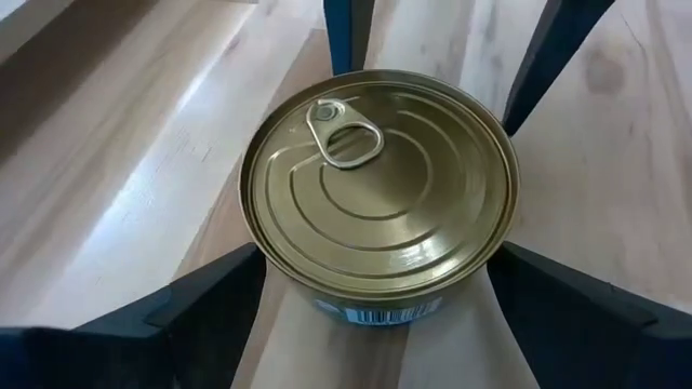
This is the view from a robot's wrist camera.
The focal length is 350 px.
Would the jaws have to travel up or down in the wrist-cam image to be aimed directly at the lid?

Up

